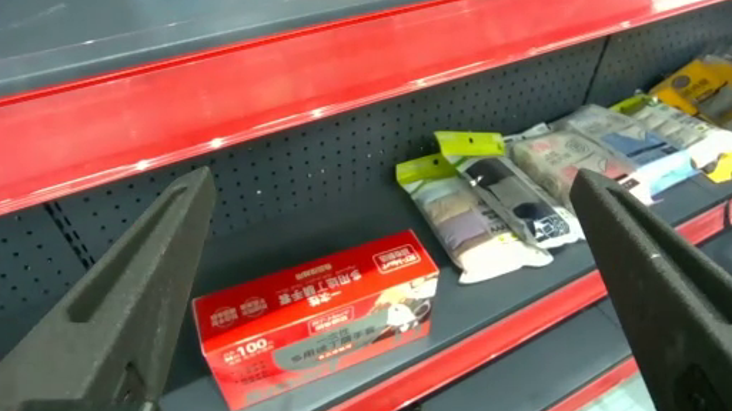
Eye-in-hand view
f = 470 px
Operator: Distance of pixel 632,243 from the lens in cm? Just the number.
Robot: 10.0
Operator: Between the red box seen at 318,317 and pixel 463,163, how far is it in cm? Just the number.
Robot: 35.1
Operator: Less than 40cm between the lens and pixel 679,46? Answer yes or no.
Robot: no
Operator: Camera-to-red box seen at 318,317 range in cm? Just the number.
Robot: 44.4
